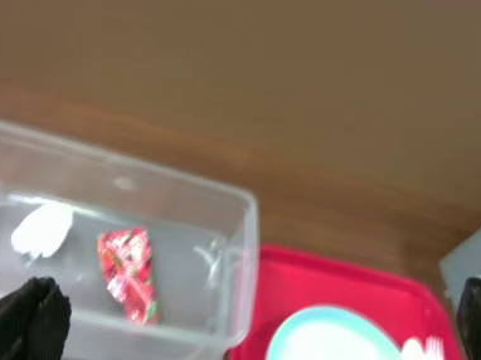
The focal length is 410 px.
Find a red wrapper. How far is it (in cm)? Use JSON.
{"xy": [125, 246], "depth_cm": 47.2}
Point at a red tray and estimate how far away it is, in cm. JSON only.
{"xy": [304, 280], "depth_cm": 53.8}
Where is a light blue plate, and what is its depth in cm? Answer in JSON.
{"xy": [317, 315], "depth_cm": 48.7}
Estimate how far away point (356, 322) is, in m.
0.495
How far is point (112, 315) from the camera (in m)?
0.418
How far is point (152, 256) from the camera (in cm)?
48.7
